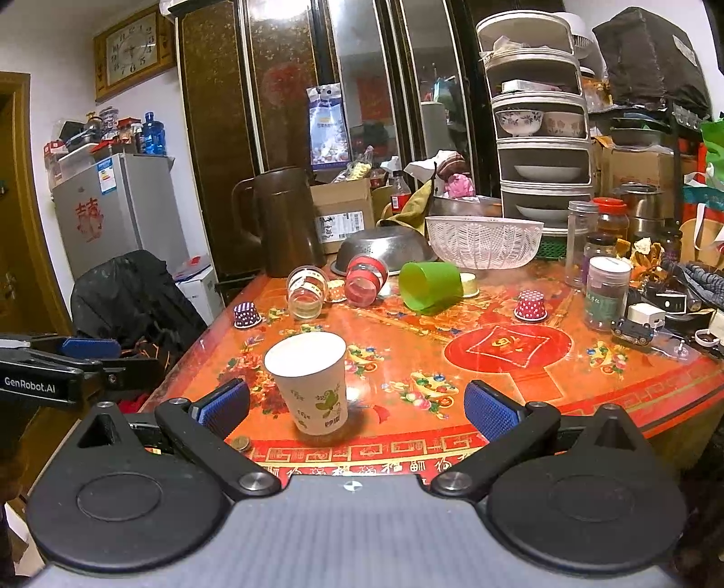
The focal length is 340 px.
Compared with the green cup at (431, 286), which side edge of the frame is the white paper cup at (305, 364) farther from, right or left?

right

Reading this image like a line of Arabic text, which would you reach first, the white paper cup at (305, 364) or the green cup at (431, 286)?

the green cup

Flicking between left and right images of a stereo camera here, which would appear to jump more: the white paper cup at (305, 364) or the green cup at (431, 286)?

the white paper cup

